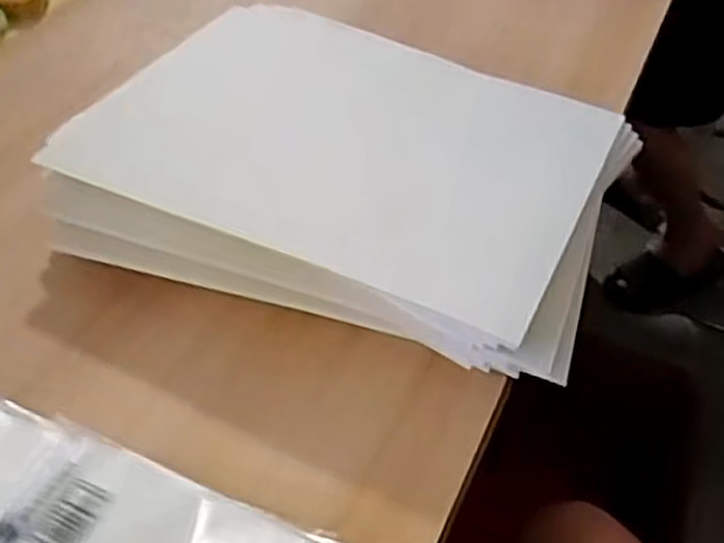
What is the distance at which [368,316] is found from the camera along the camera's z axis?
2.001ft

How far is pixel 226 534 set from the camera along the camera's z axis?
0.515 meters

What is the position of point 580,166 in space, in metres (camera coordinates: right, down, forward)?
(0.209, -0.101, 0.778)

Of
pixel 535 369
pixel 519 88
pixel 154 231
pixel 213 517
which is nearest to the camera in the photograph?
pixel 213 517

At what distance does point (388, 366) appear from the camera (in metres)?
0.629

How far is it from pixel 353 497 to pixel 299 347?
12.3cm

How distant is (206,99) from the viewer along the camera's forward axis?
0.758 meters

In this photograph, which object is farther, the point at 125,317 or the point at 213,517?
the point at 125,317

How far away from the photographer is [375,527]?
55.5 centimetres

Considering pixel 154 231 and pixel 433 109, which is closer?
pixel 154 231

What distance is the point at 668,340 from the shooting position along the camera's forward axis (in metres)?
1.817

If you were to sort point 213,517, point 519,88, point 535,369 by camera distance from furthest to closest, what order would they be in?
point 519,88 > point 535,369 > point 213,517

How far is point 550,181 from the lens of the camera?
793 mm

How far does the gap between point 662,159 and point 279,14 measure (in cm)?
120.0

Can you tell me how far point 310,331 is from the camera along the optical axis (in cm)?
64.5

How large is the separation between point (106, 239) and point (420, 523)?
328 millimetres

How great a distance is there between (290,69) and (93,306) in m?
0.273

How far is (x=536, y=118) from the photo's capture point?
30.17 inches

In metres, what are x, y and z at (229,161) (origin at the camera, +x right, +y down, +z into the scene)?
(-0.123, -0.106, 0.788)

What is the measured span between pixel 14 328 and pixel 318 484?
277mm

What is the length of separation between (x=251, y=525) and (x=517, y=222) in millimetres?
416

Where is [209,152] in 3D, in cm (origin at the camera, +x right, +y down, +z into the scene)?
(-14.1, -11.2, 78.1)

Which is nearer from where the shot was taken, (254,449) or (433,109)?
(254,449)
